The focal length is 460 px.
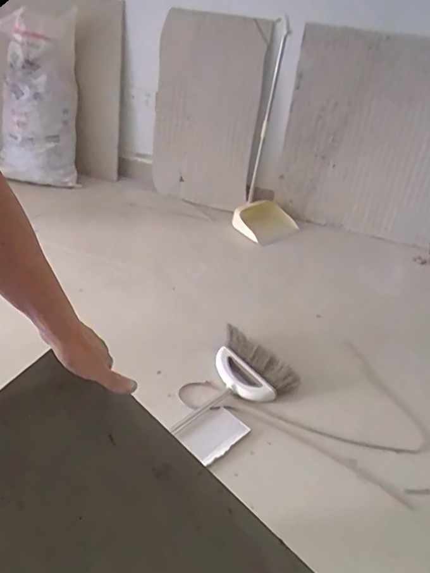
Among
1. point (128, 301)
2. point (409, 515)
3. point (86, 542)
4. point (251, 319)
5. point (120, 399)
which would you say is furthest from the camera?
point (128, 301)

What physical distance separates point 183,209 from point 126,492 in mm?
1692

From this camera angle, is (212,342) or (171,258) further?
(171,258)

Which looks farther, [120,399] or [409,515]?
[409,515]

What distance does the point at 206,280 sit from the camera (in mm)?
1966

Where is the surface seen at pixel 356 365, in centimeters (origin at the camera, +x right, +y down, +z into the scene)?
(43.6, 24.4, 141.1)

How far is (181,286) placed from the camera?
1977mm

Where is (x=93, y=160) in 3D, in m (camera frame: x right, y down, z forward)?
(-0.592, -0.614, 2.246)

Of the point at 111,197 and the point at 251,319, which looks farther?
the point at 111,197

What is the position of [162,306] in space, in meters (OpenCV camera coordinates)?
(-0.234, 0.088, 2.032)

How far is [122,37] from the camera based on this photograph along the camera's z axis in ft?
6.793

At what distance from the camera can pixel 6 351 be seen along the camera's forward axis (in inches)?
50.45

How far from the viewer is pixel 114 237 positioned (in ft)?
7.153

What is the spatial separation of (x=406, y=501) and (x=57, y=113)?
1987 millimetres

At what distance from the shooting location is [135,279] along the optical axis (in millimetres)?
2077

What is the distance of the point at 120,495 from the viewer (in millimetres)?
575

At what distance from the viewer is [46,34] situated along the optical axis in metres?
1.881

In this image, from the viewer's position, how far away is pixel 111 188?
2.255m

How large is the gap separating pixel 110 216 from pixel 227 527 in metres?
1.801

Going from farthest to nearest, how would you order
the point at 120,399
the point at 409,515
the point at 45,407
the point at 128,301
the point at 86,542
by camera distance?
1. the point at 128,301
2. the point at 409,515
3. the point at 120,399
4. the point at 45,407
5. the point at 86,542

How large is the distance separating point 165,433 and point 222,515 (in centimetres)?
13.3

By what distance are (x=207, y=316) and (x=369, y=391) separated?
778 mm

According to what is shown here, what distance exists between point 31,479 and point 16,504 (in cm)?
3.0
